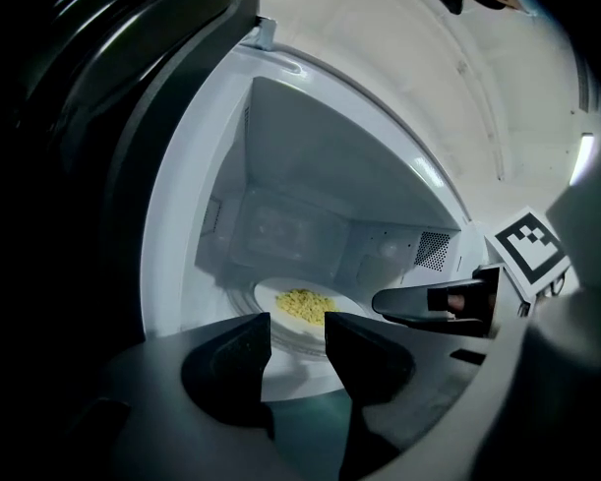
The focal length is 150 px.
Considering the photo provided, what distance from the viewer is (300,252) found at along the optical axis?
36.5 cm

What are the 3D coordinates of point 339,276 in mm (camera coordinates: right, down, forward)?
(105, 98, 384)

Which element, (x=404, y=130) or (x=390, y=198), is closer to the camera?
(x=404, y=130)

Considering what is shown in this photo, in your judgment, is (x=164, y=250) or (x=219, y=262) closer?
(x=164, y=250)

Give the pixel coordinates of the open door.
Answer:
[76, 167]

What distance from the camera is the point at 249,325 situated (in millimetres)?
73

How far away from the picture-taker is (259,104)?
69mm

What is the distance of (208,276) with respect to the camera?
160 mm

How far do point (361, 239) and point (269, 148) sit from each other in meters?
0.292

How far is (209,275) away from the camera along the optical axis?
0.163 metres

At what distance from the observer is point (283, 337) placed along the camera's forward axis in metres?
0.121

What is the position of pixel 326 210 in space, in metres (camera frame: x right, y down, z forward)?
(0.063, -0.075, 0.358)

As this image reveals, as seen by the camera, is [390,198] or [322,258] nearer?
[390,198]

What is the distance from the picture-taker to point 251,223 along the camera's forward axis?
0.317 metres

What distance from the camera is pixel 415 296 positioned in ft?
0.342

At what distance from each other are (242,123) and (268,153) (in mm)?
70

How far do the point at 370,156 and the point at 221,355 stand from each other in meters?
0.150

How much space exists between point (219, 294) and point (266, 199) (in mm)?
222
